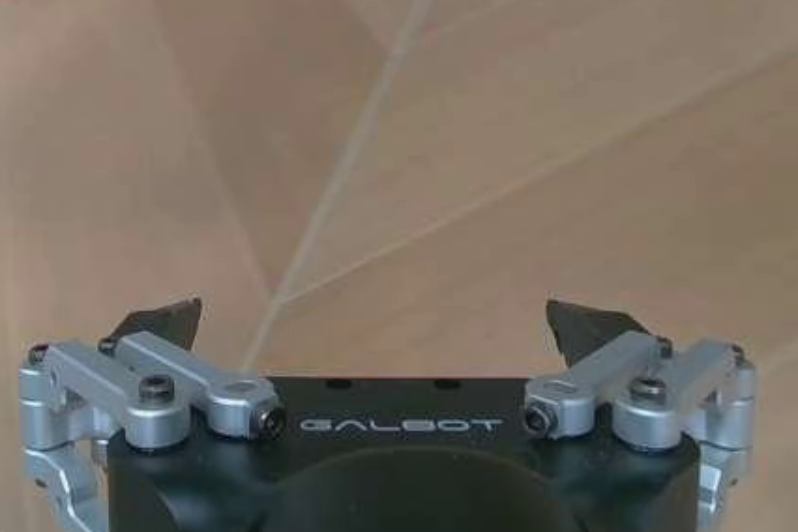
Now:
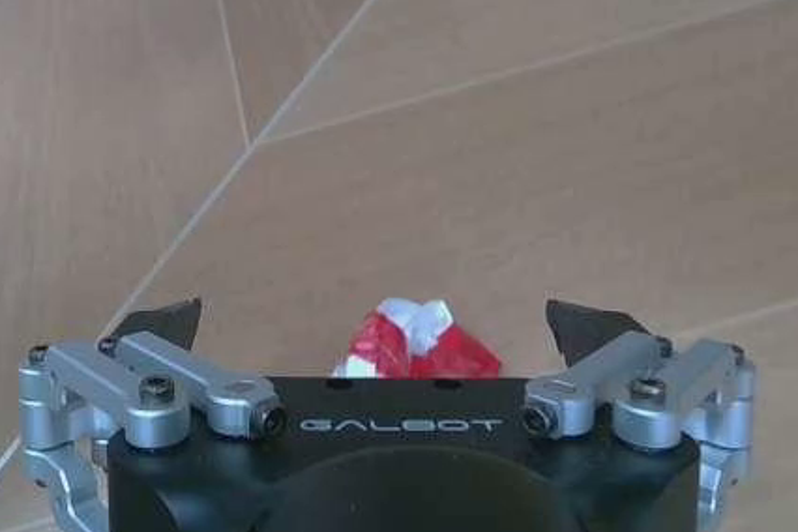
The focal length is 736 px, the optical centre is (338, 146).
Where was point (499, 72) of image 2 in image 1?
[474, 200]
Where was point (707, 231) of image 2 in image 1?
[677, 315]
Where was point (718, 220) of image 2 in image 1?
[684, 303]
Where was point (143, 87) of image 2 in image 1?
[165, 266]
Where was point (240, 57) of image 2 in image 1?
[247, 223]
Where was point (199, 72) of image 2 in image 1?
[213, 243]
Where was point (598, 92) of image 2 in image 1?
[562, 205]
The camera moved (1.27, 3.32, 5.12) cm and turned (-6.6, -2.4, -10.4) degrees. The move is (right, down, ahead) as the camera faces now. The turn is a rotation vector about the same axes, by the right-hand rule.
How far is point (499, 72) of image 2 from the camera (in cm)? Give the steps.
Same point in image 1: (474, 200)
Lens distortion: small
Corrected for the turn = (474, 200) rotated by (6.6, 2.4, 10.4) degrees = (501, 142)
Parallax in y = 142 - 72 = 70 px
Pixels from centre = 142 - 146 = -4 px
Depth = (focal length * move down - pixels from centre * move ahead) / parallax = (736 * 3.32 - (-4) * 5.12) / 70 = (2443.52 - (-20.48)) / 70 = 2464 / 70 = 35.2 cm
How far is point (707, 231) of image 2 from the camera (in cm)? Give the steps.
Same point in image 1: (677, 315)
Lens distortion: small
Corrected for the turn = (677, 315) rotated by (6.6, 2.4, 10.4) degrees = (678, 291)
Parallax in y = 291 - 231 = 60 px
Pixels from centre = 291 - 146 = 145 px
Depth = (focal length * move down - pixels from centre * move ahead) / parallax = (736 * 3.32 - 145 * 5.12) / 60 = (2443.52 - 742.4) / 60 = 1701.12 / 60 = 28.4 cm
